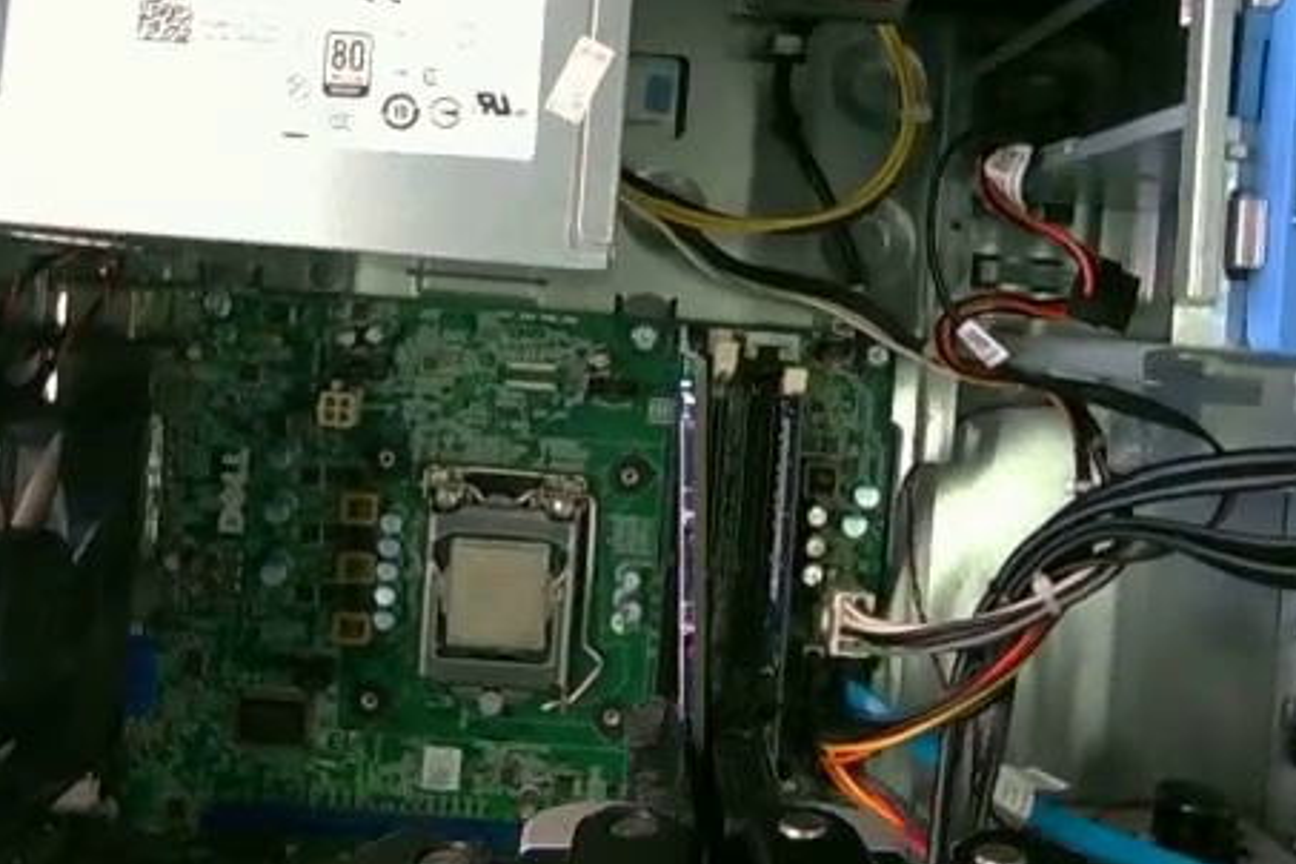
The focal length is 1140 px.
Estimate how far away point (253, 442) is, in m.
0.35
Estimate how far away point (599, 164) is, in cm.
20.9
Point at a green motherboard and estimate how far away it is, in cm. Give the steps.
Pixel: (404, 607)
Edges: (390, 815), (422, 301)
Apparent size = √((422 − 390)² + (815 − 301)²) = 515 px
Real size ≈ 15.9 cm
Distance from the camera = focal length × real size ÷ apparent size = 1140 × 15.9 ÷ 515 = 35.2 cm
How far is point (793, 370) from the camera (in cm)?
33.2
